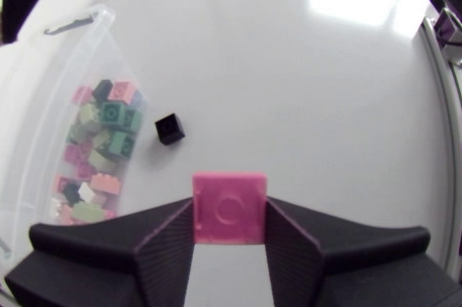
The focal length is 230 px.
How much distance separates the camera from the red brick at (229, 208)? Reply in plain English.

The camera is separated from the red brick at (229, 208) by 9.8 cm.

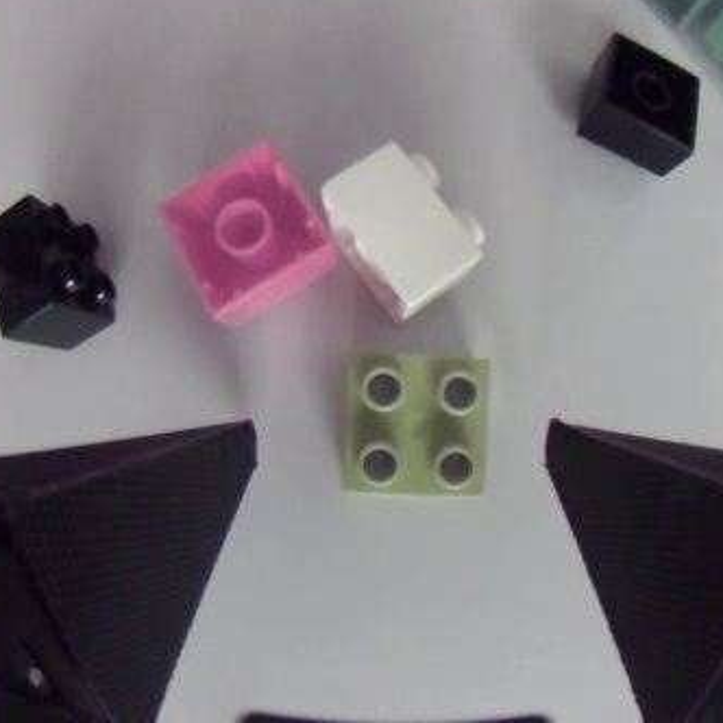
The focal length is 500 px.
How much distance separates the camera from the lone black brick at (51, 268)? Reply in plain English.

The camera is separated from the lone black brick at (51, 268) by 9.3 cm.

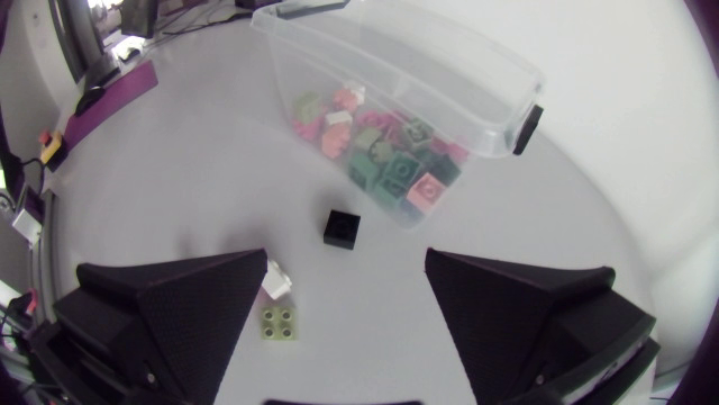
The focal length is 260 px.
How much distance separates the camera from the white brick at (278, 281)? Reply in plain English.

The camera is separated from the white brick at (278, 281) by 20.9 cm.

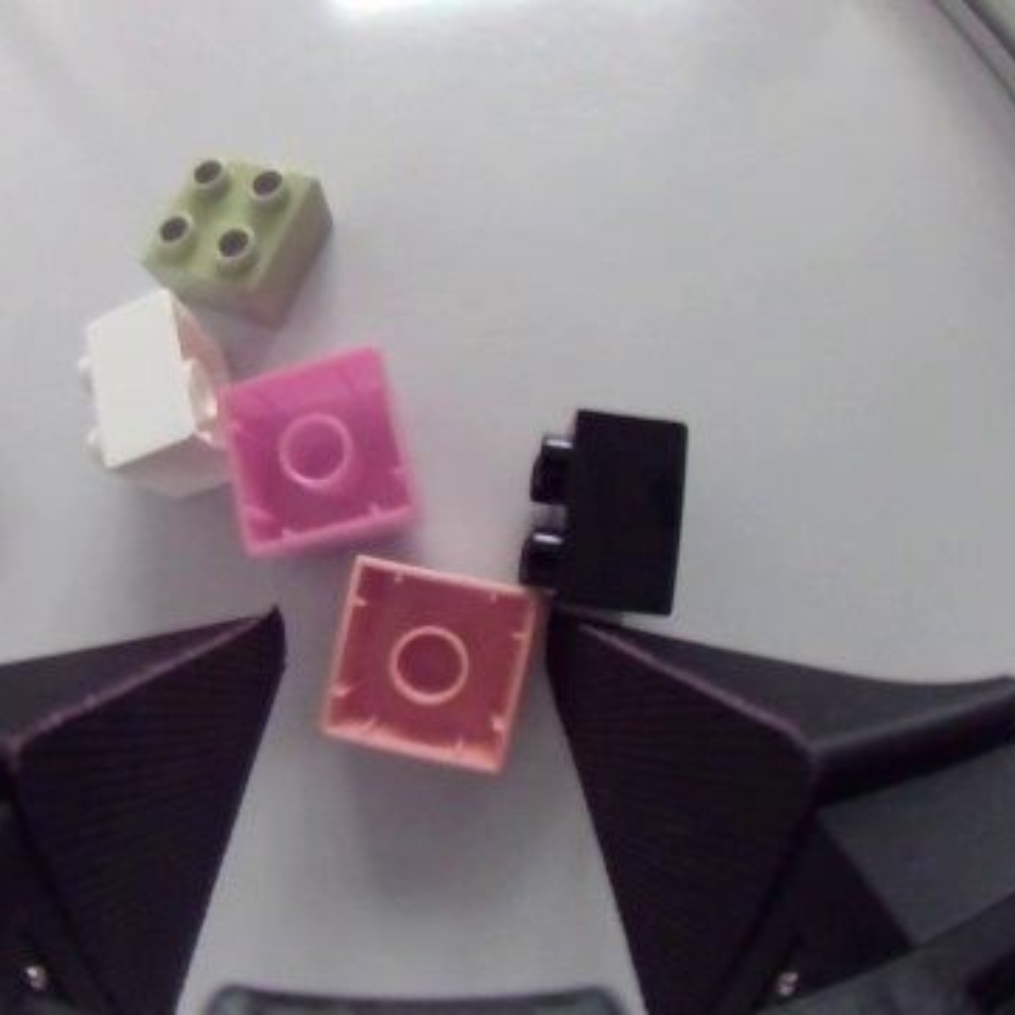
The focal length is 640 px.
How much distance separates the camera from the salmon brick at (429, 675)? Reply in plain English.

The camera is separated from the salmon brick at (429, 675) by 10.5 cm.

